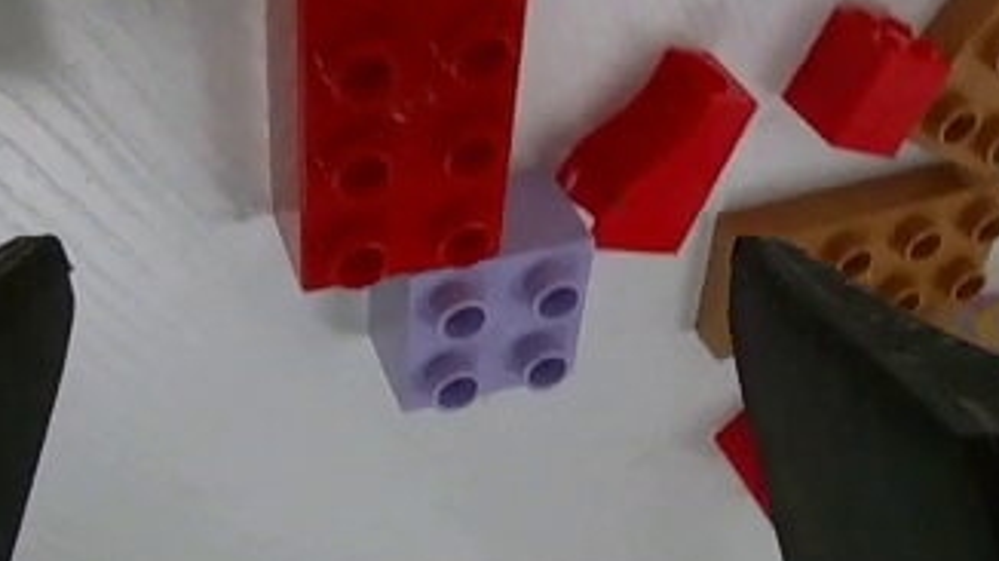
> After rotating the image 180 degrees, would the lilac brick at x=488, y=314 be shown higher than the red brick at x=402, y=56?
yes
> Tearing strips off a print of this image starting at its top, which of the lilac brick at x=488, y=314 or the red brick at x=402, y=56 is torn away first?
the red brick
